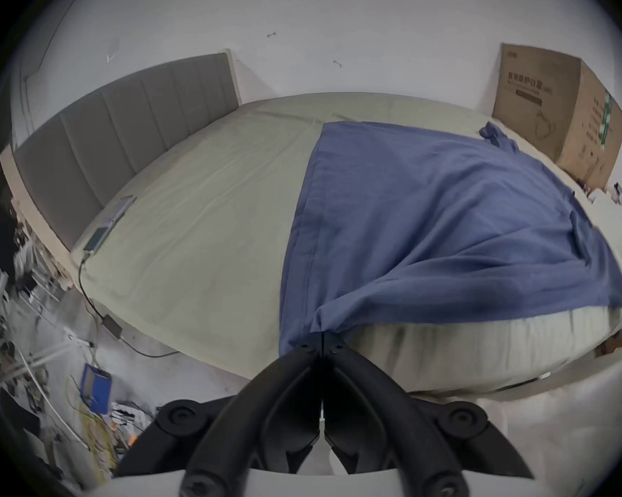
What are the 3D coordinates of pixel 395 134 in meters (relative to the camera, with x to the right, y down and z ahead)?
(0.172, -0.235, 0.352)

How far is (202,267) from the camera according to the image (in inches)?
7.54

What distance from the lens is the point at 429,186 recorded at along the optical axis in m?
0.224

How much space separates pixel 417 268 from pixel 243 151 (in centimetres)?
39.5

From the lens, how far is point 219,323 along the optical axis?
15.0 centimetres

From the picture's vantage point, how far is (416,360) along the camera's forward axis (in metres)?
0.115

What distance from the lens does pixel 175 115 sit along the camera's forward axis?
22.38 inches

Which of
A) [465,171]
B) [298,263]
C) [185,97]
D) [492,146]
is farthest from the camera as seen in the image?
[185,97]

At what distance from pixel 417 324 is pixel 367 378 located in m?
0.089

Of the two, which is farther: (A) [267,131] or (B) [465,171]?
(A) [267,131]

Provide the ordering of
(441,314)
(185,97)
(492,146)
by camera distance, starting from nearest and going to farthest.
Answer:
(441,314) < (492,146) < (185,97)

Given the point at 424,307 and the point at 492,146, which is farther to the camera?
the point at 492,146

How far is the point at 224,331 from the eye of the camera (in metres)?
0.146

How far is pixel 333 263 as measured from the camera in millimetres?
172

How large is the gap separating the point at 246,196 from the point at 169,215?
0.133 metres

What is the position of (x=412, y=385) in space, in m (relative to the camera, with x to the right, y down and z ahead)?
(0.067, 0.093, 0.105)

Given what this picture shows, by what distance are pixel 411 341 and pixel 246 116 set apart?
32.42 inches

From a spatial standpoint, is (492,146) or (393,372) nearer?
(393,372)

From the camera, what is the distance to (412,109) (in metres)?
0.555

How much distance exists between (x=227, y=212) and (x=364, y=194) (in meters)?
0.172

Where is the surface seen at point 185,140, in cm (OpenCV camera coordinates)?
(-47.8, -40.1, 60.3)

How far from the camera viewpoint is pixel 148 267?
0.660ft

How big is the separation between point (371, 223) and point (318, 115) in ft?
1.580
